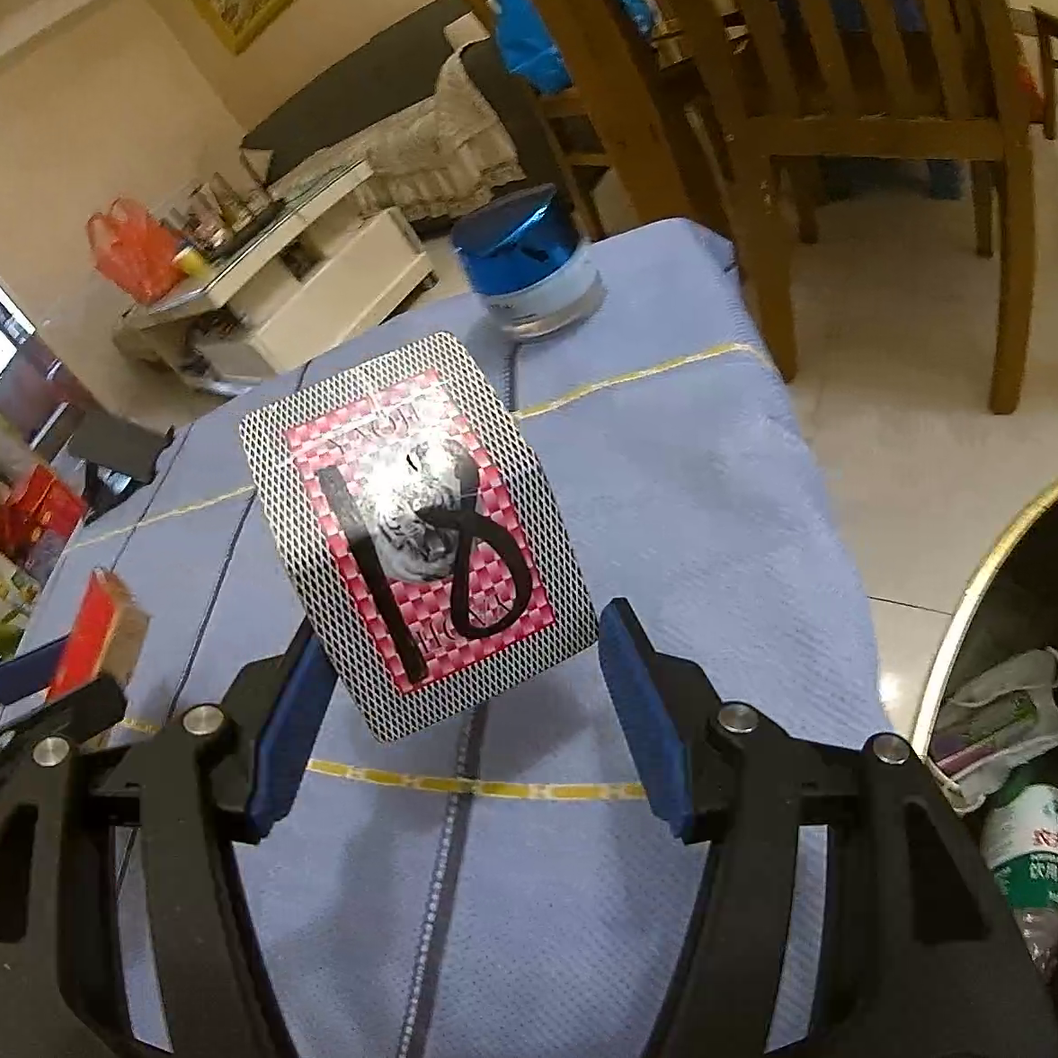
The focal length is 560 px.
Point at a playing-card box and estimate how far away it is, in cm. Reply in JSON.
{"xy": [409, 505], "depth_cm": 10.1}
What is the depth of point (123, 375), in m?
2.878
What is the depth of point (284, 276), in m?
1.334
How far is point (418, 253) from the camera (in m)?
1.537
